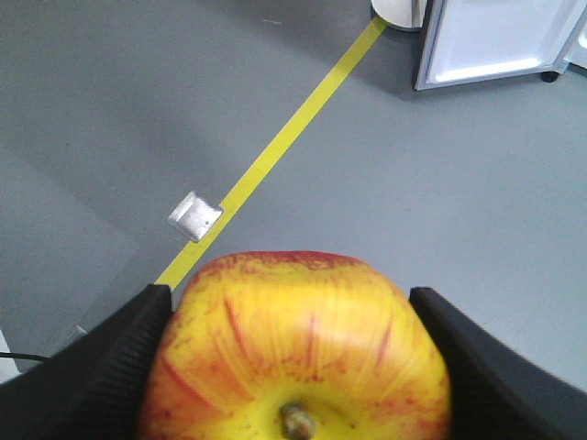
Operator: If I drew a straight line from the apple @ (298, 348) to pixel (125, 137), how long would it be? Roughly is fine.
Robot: roughly 4 feet
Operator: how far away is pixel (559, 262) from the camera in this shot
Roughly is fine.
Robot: roughly 3 feet
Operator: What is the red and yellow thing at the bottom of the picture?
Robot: It looks like an apple, seen up close with its stem end showing.
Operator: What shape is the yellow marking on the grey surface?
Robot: It is a long, straight, narrow stripe.
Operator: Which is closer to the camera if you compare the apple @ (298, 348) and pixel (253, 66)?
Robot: the apple @ (298, 348)
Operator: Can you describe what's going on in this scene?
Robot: A round red and yellow fruit is right in front of the camera, between the dark fingers of a gripper. Behind it is a smooth grey surface crossed by a diagonal yellow line, with a small silvery-white object beside the line. Part of a pale, boxy item on a dark wheel or foot shows at the top right.
